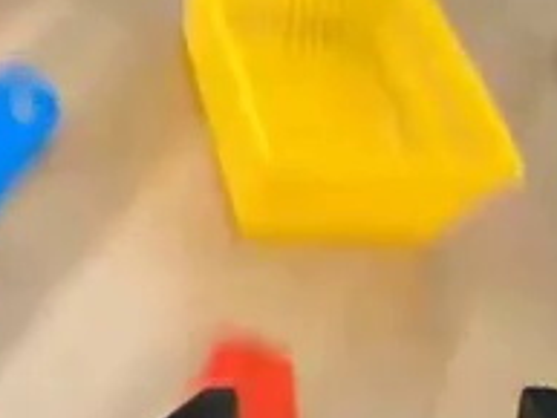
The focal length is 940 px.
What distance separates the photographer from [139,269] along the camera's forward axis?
34.4 centimetres

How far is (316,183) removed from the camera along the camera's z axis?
13.46 inches

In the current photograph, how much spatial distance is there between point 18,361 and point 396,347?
14.3 centimetres

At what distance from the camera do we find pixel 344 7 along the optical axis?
465 millimetres

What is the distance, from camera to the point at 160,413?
0.306m

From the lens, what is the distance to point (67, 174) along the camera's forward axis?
36.3cm

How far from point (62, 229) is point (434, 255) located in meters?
0.159

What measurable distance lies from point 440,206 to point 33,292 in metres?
0.162

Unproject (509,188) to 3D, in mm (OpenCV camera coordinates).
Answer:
(113, -9, 457)

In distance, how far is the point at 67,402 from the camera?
297 millimetres

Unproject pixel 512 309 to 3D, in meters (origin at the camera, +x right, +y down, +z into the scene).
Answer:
(0.100, 0.044, 0.398)

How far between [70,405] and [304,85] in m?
0.211

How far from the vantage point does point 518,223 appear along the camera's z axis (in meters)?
0.441

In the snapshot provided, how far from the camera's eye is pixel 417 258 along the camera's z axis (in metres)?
0.401

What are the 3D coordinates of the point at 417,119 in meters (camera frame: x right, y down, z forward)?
(0.063, -0.040, 0.425)

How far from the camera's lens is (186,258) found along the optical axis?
356 mm
